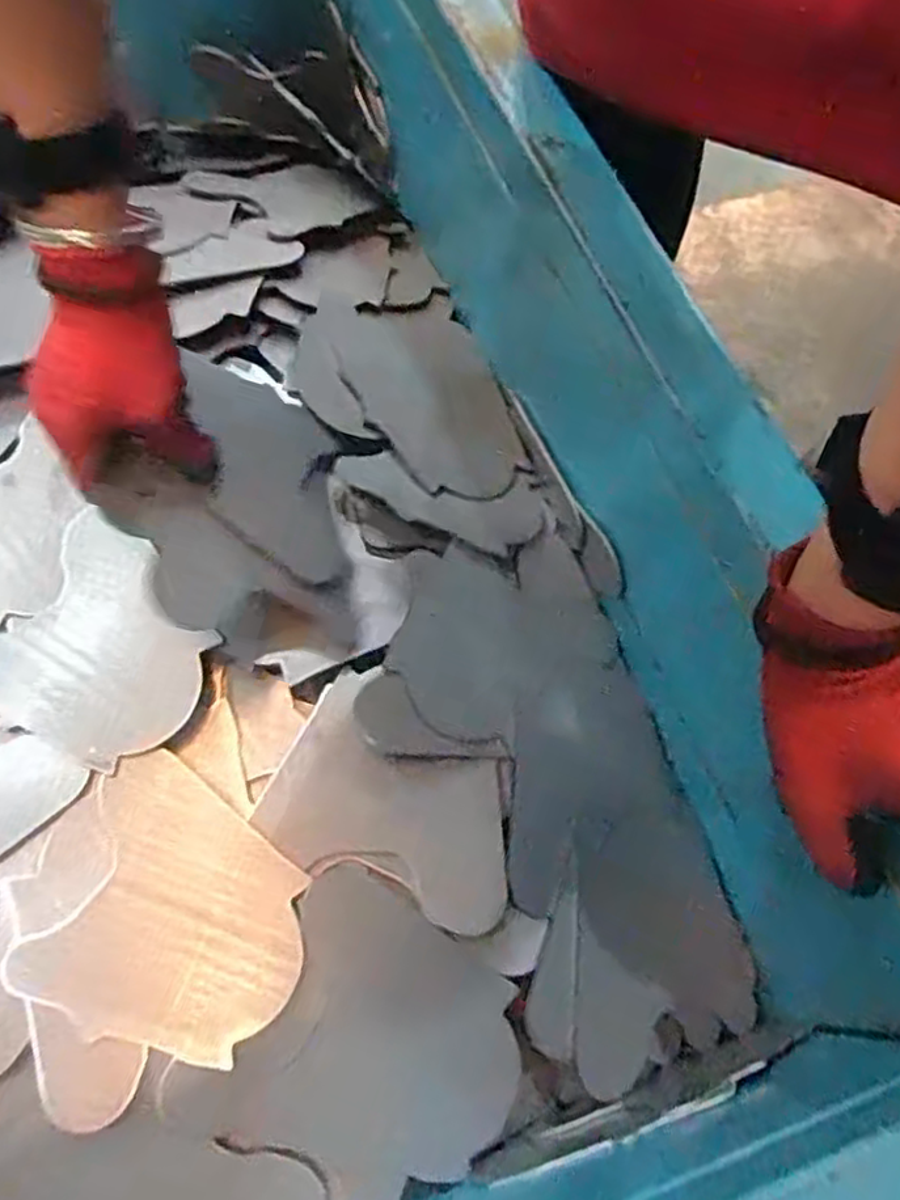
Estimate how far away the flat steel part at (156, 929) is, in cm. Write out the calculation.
Endpoints: (221, 797), (89, 1041)
True span: about 14.1 cm
Apparent span = sqrt((221 - 89)^2 + (1041 - 797)^2) = 277 px
Focal length: about 840 px
Depth = focal length * true span / apparent span = 840 * 14.1 / 277 = 42.8 cm
